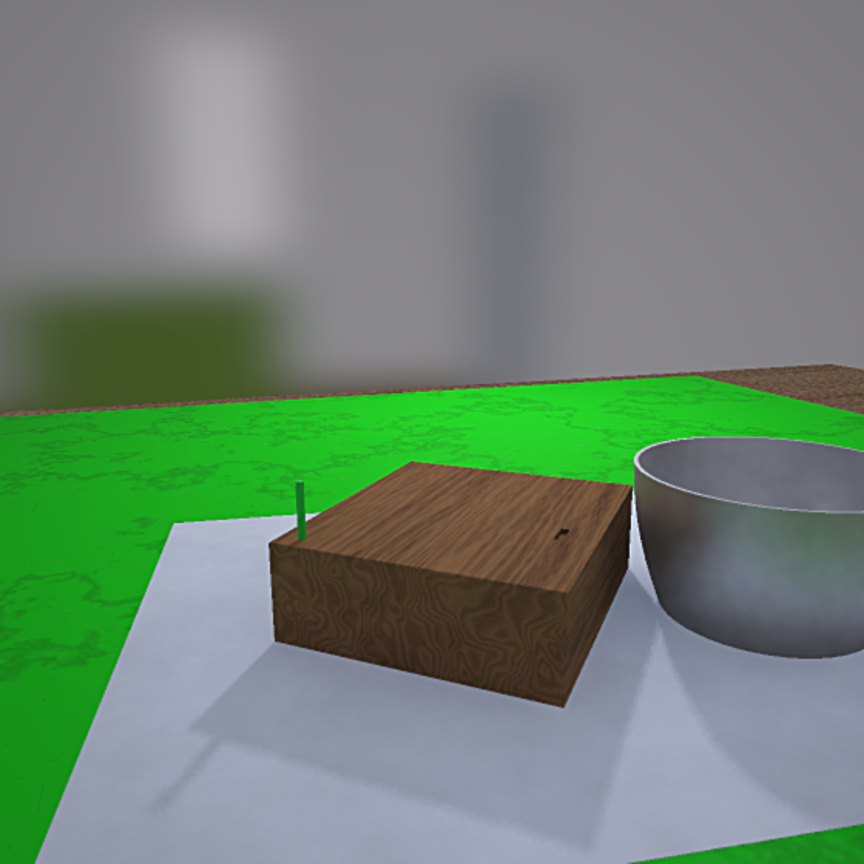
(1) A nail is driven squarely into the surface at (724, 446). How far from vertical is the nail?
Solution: Roughly 88 deg
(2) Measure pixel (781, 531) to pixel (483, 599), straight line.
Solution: Roughly 0.17 metres
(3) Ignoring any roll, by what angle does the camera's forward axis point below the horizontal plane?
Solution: Roughly 13 deg
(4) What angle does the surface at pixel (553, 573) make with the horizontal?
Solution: Roughly 0 deg
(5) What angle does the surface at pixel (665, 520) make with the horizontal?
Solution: Roughly 84 deg
